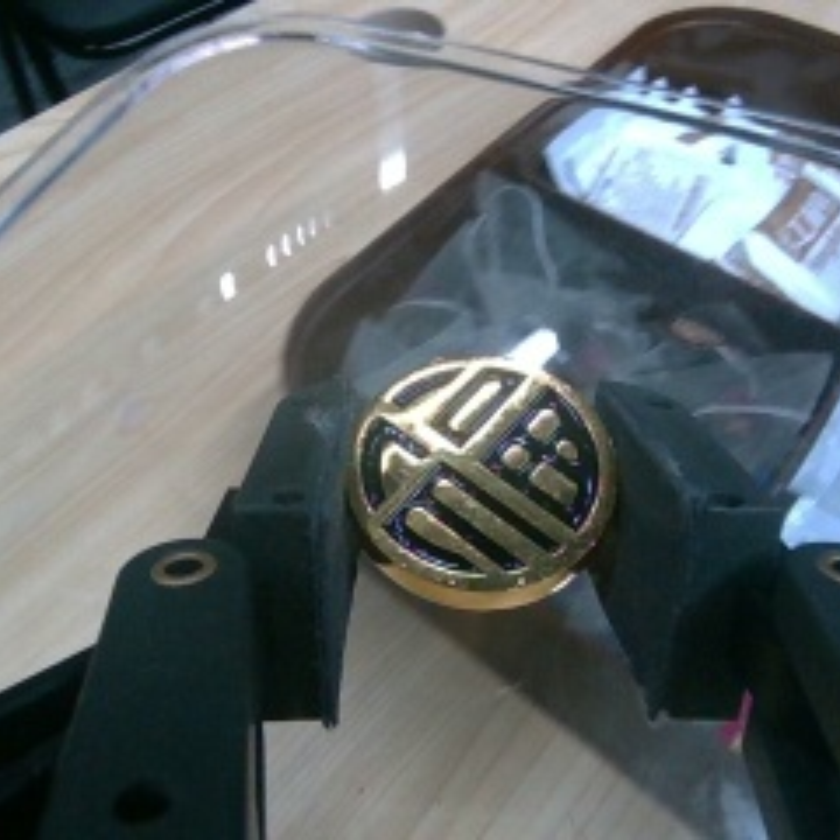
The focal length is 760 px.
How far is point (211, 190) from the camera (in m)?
0.340
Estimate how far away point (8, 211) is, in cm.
33.8
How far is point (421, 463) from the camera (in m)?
0.095
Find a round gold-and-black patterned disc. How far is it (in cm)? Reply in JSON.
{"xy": [481, 456], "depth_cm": 9.5}
